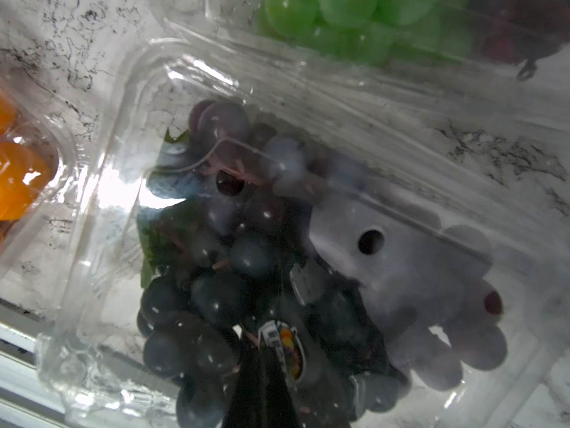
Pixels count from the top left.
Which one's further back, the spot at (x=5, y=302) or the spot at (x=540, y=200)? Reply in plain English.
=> The farther one is the spot at (x=540, y=200).
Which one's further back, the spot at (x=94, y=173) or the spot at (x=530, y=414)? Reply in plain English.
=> The farther one is the spot at (x=530, y=414).
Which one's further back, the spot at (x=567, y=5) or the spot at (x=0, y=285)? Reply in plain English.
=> The farther one is the spot at (x=0, y=285).
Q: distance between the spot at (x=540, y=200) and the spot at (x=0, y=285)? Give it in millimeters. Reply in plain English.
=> 314 mm
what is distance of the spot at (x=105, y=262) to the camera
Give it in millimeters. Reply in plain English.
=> It's about 156 mm away.
